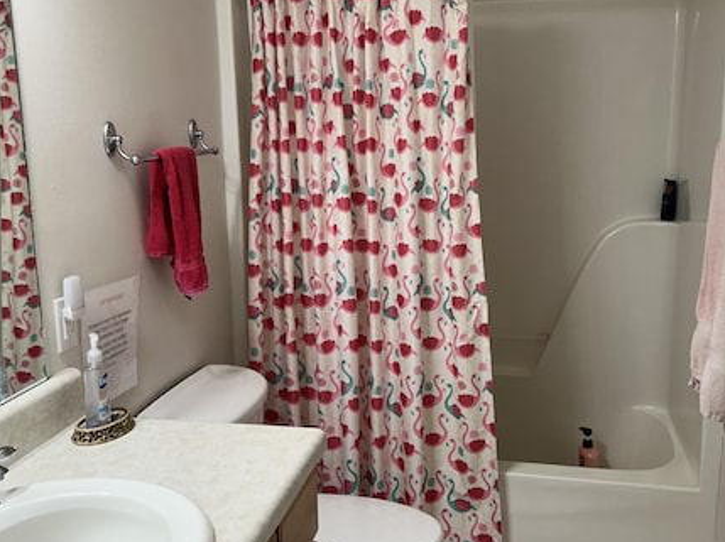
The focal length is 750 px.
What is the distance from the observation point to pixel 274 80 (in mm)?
2113

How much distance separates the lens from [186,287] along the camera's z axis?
180 centimetres

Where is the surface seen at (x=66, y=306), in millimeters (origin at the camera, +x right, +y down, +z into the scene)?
(-579, 69, 1479)

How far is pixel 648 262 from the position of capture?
2.72 metres

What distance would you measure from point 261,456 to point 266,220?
100cm

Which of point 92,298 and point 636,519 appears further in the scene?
point 636,519

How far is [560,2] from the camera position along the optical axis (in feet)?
9.04

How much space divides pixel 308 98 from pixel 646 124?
55.1 inches

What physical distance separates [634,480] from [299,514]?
1248 mm

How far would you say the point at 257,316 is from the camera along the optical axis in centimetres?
224

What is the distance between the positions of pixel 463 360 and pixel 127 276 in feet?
3.10

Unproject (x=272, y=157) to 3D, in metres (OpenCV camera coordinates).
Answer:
(-0.26, -0.32, 2.15)

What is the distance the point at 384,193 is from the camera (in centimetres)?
209

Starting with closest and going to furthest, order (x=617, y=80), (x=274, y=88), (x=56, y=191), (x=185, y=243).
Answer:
(x=56, y=191) → (x=185, y=243) → (x=274, y=88) → (x=617, y=80)

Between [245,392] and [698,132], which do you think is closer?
[245,392]

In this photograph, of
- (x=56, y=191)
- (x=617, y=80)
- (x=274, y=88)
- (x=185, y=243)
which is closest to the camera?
(x=56, y=191)

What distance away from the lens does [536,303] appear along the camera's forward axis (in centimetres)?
300

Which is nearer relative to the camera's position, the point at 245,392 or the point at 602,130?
the point at 245,392

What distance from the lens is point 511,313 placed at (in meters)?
3.03

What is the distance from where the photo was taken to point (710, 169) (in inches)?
85.7

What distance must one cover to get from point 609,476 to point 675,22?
1.63 metres

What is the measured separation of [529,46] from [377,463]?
1.65m

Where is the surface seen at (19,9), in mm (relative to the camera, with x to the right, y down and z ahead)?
(-623, -476, 1370)
